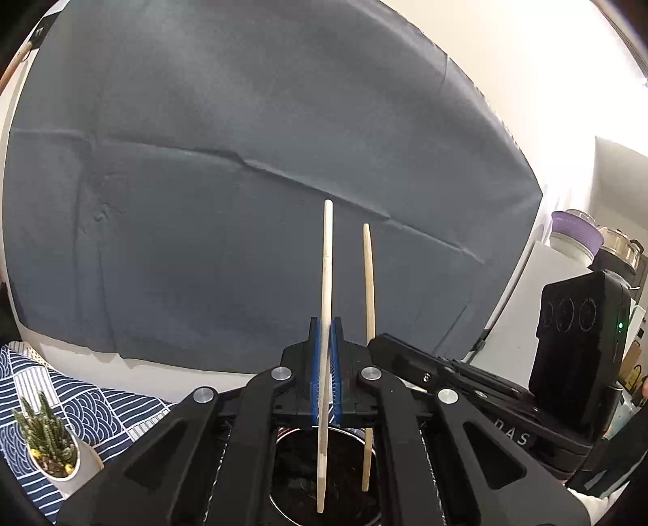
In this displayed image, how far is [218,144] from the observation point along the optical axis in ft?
0.730

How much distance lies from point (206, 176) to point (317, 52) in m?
0.192

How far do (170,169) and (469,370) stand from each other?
32.5 centimetres

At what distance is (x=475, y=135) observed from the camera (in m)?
0.342

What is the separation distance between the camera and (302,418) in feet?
0.211

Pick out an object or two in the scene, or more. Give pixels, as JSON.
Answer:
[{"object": "pale chopstick", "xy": [326, 291]}, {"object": "blue checked cloth", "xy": [81, 405]}, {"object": "round dark holder", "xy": [343, 478]}, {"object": "little plant pot", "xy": [61, 465]}]

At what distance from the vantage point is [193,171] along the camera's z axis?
224 mm

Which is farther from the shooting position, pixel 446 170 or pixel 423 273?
pixel 423 273

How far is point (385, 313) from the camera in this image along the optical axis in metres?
0.431

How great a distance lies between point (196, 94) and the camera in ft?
0.617

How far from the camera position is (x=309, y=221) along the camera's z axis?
0.300m

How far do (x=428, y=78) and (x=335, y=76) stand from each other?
0.504ft

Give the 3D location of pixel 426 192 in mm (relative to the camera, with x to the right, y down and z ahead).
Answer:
(159, -110, 351)

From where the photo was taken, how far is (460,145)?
0.339m

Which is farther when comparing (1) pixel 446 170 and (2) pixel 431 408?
(1) pixel 446 170

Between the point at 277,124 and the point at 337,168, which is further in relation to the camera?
the point at 337,168

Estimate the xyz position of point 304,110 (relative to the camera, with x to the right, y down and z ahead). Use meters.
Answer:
(-0.021, -0.171, 0.240)

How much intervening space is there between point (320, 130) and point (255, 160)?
0.272 feet
